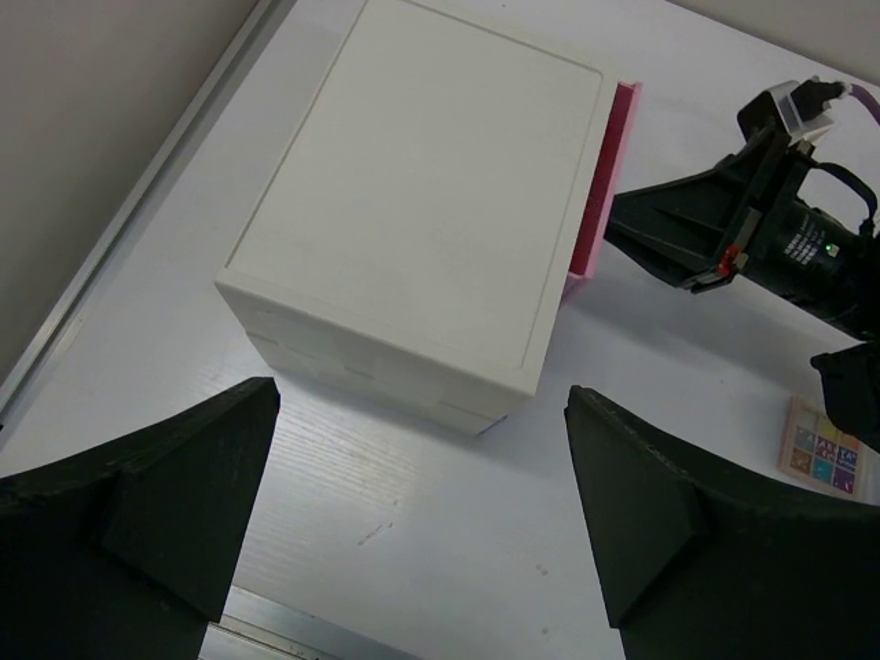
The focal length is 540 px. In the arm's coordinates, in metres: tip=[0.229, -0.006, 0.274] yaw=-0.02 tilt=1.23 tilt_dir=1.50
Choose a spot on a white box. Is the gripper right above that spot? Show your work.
White box: pixel (413, 193)
Where the gripper would land: (379, 478)
Error right in the image ≈ 0.005 m
Error up in the image ≈ 0.135 m
Image right, in the arm's axes = (cos(yaw), sin(yaw)) = (cos(-0.02), sin(-0.02)) = (1.000, -0.020)
Image up, in the arm's axes = (-sin(yaw), cos(yaw)) = (0.020, 1.000)
Move = error right × image right + error up × image up = 0.005 × (1.000, -0.020) + 0.135 × (0.020, 1.000) = (0.008, 0.135) m
New position = tip + move = (0.229, -0.006) + (0.008, 0.135) = (0.237, 0.129) m
Length of the move = √(0.008² + 0.135²) = 0.135 m
Lined up (within 0.02 m)? 0.135 ≥ 0.02, so no
